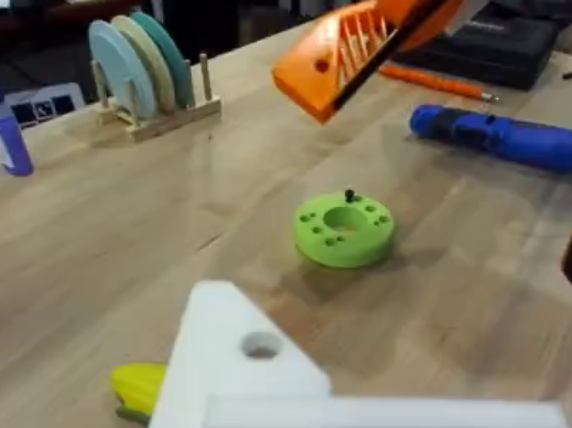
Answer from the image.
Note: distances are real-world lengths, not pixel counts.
* **pixel (303,328) to pixel (46,235) straight line:** 24.8 centimetres
* **viewer distance to pixel (303,328):** 37.7 centimetres
* **pixel (115,258) z-depth:** 44.6 centimetres
* **pixel (392,58) distance from viewpoint:** 81.9 centimetres
* **pixel (46,235) observed depth:** 47.1 centimetres
